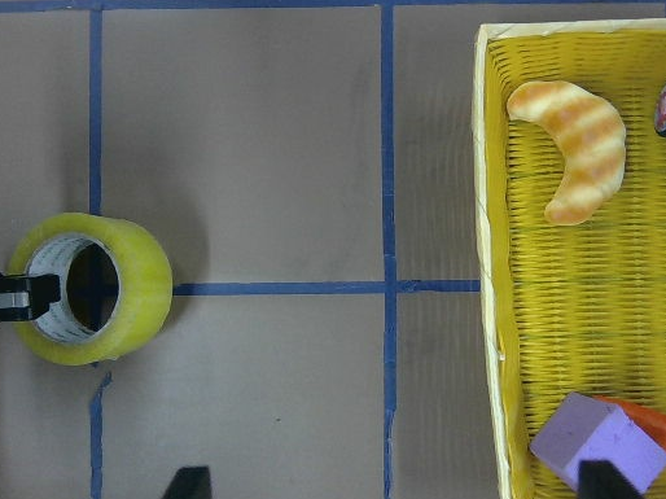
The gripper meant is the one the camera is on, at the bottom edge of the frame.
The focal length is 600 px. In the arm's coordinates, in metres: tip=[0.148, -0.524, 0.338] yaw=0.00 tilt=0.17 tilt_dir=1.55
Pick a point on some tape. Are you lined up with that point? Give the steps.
Tape: at (56, 336)
Going straight down, the gripper lands at: (363, 357)
Error right in the image ~ -0.234 m
Error up in the image ~ 0.025 m
Image right, in the arm's axes = (cos(yaw), sin(yaw)) = (cos(0.00), sin(0.00)) = (1.000, 0.000)
Image up, in the arm's axes = (-sin(yaw), cos(yaw)) = (0.000, 1.000)
Move = error right * image right + error up * image up = -0.234 * (1.000, 0.000) + 0.025 * (0.000, 1.000) = (-0.234, 0.025) m
Target = tip + move = (0.148, -0.524) + (-0.234, 0.025) = (-0.086, -0.499) m
Length of the move = sqrt((-0.234)**2 + 0.025**2) = 0.235 m
Lined up (within 0.02 m)? 0.235 >= 0.02, so no
